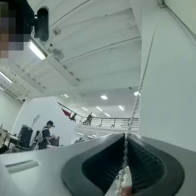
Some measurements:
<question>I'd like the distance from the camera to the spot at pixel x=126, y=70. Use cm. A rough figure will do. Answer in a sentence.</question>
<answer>Measured from the camera, the spot at pixel x=126, y=70 is 175cm away.</answer>
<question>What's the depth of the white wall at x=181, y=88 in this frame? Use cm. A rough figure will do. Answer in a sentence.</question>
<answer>The camera sees the white wall at x=181, y=88 at a depth of 18cm.</answer>
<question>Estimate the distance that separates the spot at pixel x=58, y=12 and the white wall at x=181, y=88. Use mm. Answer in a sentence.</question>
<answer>As the crow flies, the spot at pixel x=58, y=12 to the white wall at x=181, y=88 is 1715mm.</answer>
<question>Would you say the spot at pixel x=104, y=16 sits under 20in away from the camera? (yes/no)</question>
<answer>No.</answer>
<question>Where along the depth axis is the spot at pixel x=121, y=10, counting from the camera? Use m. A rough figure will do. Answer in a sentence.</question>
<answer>The spot at pixel x=121, y=10 sits 0.91m from the camera.</answer>
